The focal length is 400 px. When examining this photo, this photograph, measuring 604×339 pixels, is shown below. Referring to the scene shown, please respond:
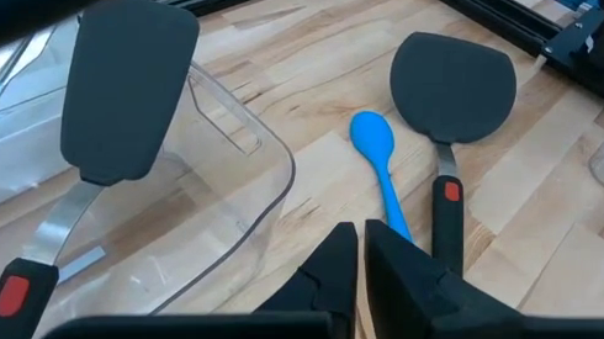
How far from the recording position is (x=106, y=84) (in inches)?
10.43

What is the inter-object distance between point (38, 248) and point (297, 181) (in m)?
0.190

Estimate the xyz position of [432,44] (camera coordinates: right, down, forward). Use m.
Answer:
(0.134, -0.128, 0.402)

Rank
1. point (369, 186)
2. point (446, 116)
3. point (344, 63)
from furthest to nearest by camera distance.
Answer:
point (344, 63) > point (446, 116) > point (369, 186)

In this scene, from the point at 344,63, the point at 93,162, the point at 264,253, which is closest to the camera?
the point at 93,162

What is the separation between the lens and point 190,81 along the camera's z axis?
280mm

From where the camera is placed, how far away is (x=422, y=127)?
0.398m

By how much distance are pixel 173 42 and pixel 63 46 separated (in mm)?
171

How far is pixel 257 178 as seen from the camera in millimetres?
348

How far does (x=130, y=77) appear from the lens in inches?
10.39

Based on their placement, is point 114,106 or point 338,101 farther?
point 338,101

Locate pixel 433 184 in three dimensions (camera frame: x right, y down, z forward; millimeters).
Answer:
(115, 13, 344)

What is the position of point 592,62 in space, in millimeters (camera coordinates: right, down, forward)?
(362, -134, 471)

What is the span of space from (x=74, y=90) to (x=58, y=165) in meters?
0.084

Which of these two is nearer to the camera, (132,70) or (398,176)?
(132,70)

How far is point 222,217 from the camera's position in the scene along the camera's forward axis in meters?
0.321

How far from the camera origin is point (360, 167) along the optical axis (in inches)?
14.47

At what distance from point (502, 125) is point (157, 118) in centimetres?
35.4

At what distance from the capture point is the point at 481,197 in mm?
359

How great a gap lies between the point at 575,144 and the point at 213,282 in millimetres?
400

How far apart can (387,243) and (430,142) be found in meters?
0.331

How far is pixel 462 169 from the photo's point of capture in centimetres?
37.9

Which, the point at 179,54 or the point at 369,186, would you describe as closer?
the point at 179,54
